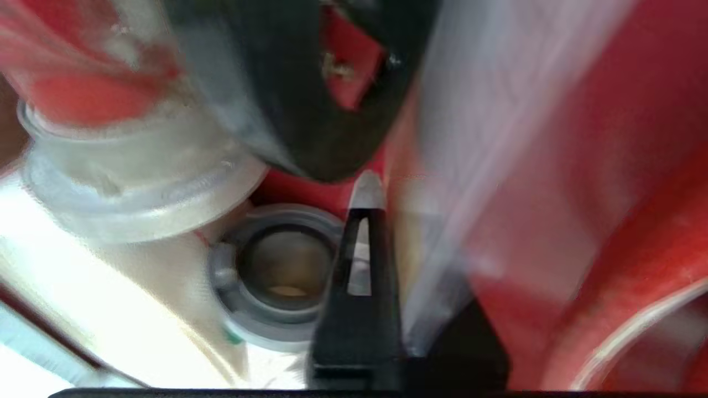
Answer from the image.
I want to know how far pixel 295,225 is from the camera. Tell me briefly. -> Pixel 295,225 appears at a camera distance of 26.0 cm.
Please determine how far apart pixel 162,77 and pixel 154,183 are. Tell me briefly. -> The direct distance between pixel 162,77 and pixel 154,183 works out to 4.5 cm.
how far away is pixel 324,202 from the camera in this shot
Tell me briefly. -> From the lens, pixel 324,202 is about 26.4 cm away.
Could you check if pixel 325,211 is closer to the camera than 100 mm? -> no
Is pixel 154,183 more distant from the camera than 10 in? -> no
